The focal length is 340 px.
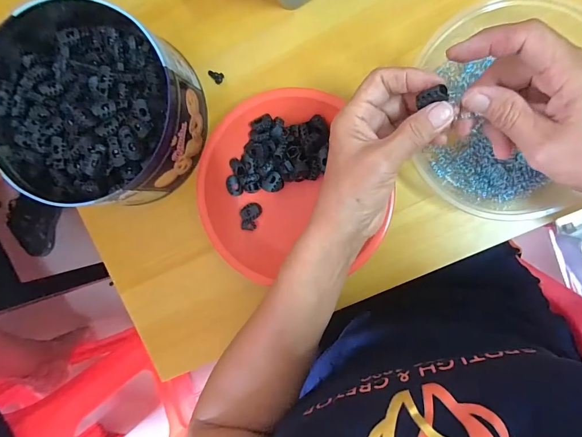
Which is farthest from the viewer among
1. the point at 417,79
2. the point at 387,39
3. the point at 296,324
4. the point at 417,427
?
the point at 387,39

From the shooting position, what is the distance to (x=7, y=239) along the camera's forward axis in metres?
0.97

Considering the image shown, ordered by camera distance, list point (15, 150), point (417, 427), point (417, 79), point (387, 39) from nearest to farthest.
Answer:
point (417, 427)
point (417, 79)
point (387, 39)
point (15, 150)

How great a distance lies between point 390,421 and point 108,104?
1.183 feet

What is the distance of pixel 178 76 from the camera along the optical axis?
326 mm

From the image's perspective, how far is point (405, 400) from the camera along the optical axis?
20.9cm

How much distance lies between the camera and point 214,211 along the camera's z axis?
0.37 metres

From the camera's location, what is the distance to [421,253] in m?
0.35

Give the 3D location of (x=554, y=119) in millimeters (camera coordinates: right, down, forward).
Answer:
(162, -61, 192)

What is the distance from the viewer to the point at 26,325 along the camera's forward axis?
89.0 centimetres

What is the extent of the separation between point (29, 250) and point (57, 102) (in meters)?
0.86

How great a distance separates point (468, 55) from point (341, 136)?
0.315 ft

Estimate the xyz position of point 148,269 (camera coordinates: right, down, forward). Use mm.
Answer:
(-165, 60, 419)

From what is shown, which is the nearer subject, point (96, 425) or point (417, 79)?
point (417, 79)

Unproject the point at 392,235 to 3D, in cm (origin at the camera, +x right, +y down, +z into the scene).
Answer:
(10.8, 1.9, 34.9)

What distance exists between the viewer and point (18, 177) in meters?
0.37

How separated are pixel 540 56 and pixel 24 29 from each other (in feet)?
1.43

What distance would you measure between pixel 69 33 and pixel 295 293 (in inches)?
13.49

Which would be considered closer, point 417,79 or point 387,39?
point 417,79

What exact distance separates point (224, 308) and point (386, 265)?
208 millimetres

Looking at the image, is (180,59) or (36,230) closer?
(180,59)

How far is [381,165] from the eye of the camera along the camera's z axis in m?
0.22

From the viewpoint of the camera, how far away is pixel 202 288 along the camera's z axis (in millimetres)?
430
